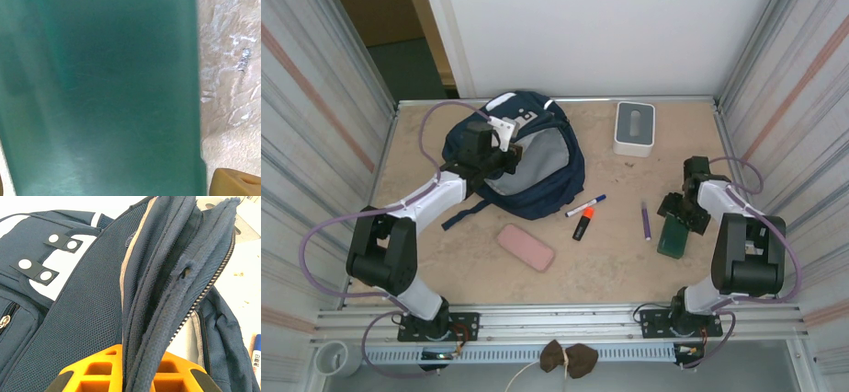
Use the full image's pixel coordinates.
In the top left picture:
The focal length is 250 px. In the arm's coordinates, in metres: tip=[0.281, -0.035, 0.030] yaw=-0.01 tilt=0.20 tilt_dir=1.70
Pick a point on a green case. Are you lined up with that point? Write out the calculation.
Green case: pixel (93, 99)
Where the gripper would land: (107, 153)
Gap right in the image: about -0.006 m
Gap up in the image: about 0.026 m
Image right, in the arm's axes = (cos(yaw), sin(yaw)) = (cos(-0.01), sin(-0.01)) = (1.000, -0.010)
Image up, in the arm's axes = (-sin(yaw), cos(yaw)) = (0.010, 1.000)
Move = gap right * image right + gap up * image up = -0.006 * (1.000, -0.010) + 0.026 * (0.010, 1.000) = (-0.006, 0.026) m
Goal = tip + move = (0.281, -0.035) + (-0.006, 0.026) = (0.275, -0.009) m
Length of the move = sqrt((-0.006)^2 + 0.026^2) = 0.027 m
Lined up (within 0.02 m)? 0.027 >= 0.02, so no
